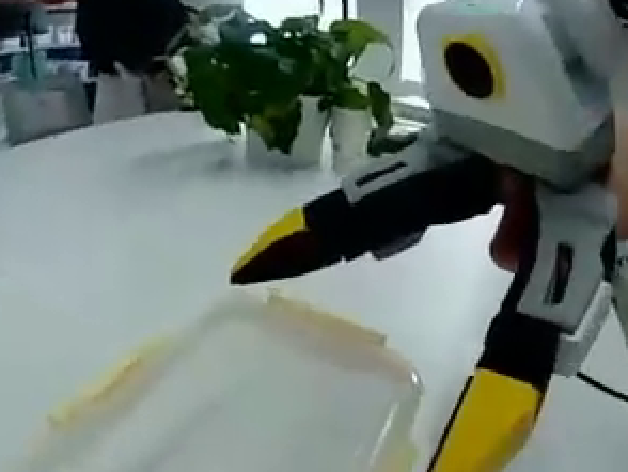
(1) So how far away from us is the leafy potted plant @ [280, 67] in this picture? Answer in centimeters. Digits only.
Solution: 66.7
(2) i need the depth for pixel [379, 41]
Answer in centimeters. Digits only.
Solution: 77.1
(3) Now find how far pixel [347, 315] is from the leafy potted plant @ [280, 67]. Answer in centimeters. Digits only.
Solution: 44.7
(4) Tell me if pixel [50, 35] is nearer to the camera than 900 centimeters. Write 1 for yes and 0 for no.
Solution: 1
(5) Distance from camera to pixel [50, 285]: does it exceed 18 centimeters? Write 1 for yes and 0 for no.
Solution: 1
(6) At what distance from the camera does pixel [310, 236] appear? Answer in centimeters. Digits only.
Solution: 22.4
